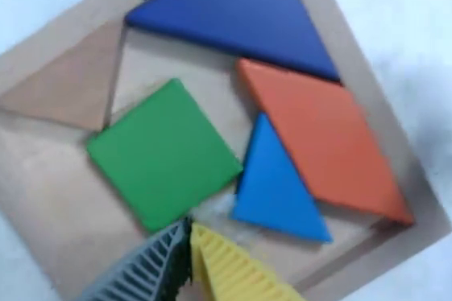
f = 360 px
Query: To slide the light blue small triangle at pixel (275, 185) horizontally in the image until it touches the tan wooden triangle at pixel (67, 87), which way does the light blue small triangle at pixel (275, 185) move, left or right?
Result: Left.
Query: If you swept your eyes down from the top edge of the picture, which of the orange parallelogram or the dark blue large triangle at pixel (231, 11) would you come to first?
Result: The dark blue large triangle.
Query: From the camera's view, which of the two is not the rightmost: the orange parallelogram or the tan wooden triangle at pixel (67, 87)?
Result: The tan wooden triangle.
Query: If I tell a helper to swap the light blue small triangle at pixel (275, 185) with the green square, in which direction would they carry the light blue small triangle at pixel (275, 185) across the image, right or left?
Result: Left.
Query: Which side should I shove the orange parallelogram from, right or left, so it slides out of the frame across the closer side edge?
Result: Left.
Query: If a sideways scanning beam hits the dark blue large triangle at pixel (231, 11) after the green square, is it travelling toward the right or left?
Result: Right.
